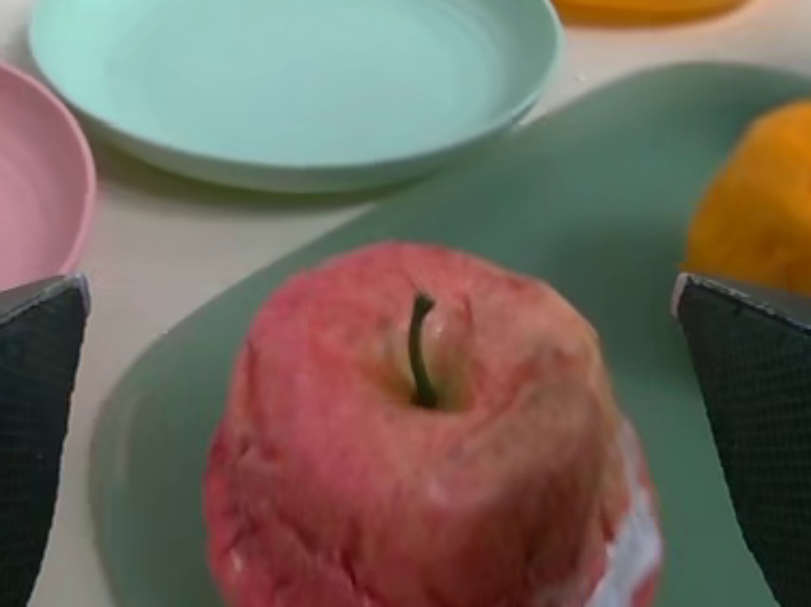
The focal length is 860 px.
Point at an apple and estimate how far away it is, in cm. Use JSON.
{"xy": [424, 489], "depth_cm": 11.2}
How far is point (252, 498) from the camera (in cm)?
12.9
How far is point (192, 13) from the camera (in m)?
0.35
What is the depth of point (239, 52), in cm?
32.7
